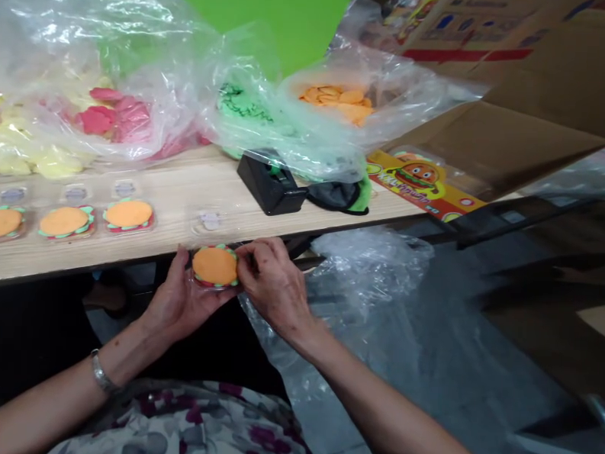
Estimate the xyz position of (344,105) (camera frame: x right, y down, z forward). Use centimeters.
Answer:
(10.8, -43.0, 69.6)

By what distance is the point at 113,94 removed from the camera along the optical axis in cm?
34.9

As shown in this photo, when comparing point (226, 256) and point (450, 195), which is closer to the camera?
point (226, 256)

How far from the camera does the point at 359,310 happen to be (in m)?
1.047

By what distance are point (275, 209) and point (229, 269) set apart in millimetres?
152

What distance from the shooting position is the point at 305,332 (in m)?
0.271

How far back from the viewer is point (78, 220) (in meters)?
0.234

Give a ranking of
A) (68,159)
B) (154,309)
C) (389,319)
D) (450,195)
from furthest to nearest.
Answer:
(389,319) → (450,195) → (68,159) → (154,309)

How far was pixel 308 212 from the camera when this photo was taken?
0.441 m

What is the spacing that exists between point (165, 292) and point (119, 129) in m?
0.434

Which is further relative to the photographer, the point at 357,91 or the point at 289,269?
the point at 357,91

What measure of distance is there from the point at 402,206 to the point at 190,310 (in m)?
0.434

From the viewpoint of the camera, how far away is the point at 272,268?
26.5 centimetres

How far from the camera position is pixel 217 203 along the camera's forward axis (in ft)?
1.220

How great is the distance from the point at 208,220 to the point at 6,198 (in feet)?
1.113

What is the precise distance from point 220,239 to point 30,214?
0.297m

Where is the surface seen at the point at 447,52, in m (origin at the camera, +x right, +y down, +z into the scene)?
(0.350, -0.597, 0.750)

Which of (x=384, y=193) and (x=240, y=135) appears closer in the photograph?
(x=240, y=135)

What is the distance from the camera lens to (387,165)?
1.745 ft

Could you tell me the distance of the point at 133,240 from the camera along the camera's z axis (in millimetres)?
279

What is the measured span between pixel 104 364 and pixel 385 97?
892mm

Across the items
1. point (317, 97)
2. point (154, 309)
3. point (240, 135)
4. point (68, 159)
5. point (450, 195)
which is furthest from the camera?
point (317, 97)

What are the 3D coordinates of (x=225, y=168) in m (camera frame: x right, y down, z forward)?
(-0.139, -0.152, 0.442)
